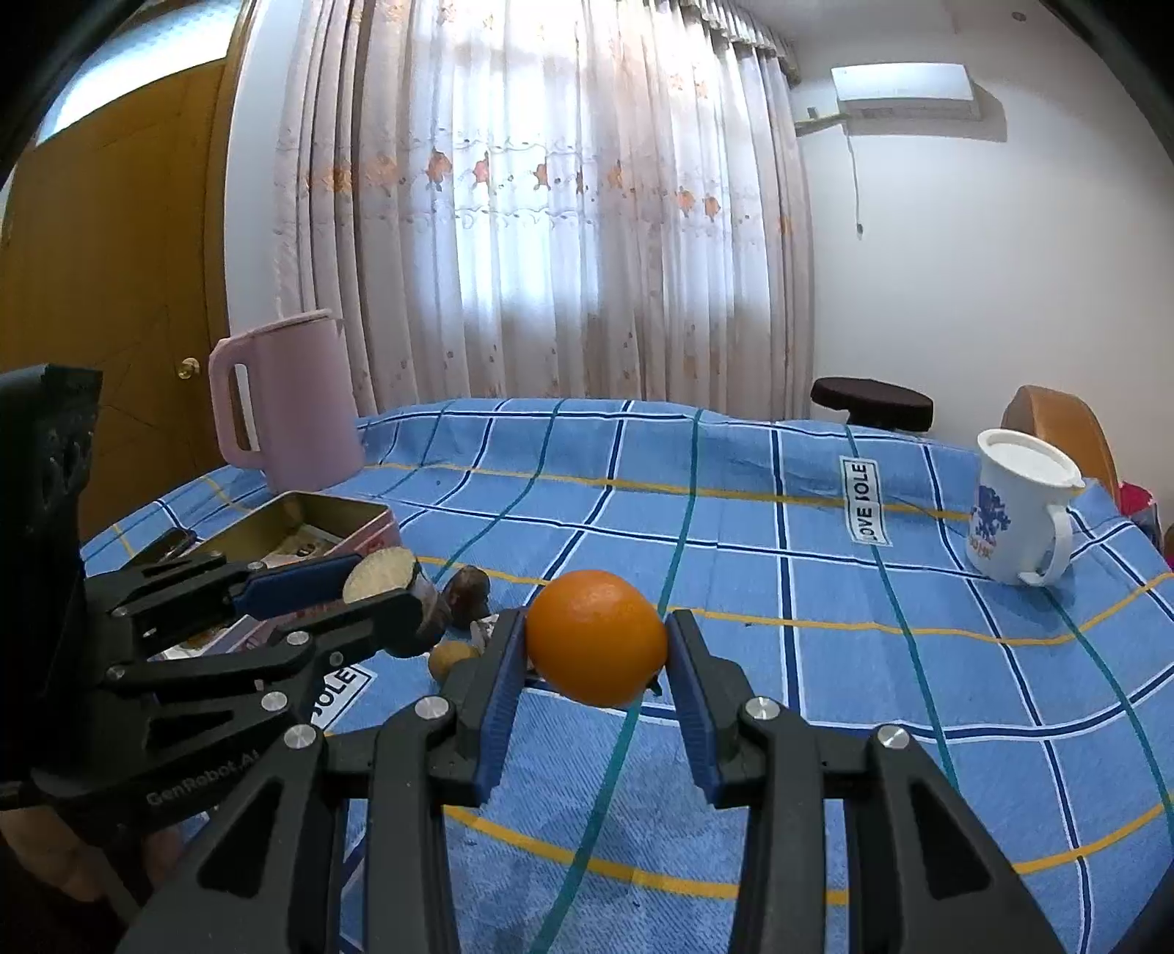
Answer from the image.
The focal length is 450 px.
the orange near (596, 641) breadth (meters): 0.037
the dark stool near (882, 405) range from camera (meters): 1.612
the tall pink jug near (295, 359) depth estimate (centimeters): 42.0
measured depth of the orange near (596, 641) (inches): 4.1
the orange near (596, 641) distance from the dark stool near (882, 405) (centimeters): 200.9
